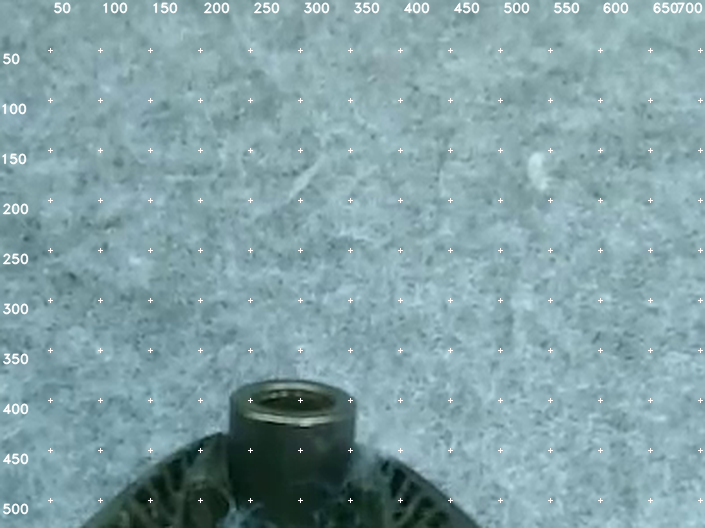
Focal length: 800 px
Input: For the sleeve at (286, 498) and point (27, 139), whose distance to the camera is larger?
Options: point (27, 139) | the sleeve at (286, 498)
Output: point (27, 139)
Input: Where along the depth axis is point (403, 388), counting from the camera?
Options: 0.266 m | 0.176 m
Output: 0.176 m
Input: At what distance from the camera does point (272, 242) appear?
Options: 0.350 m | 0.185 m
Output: 0.185 m
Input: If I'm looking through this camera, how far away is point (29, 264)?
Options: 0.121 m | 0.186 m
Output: 0.186 m
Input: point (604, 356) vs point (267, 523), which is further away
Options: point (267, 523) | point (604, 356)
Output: point (604, 356)
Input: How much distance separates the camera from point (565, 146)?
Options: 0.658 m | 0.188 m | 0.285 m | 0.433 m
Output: 0.188 m
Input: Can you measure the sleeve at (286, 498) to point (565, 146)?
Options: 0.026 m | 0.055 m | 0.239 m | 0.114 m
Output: 0.114 m
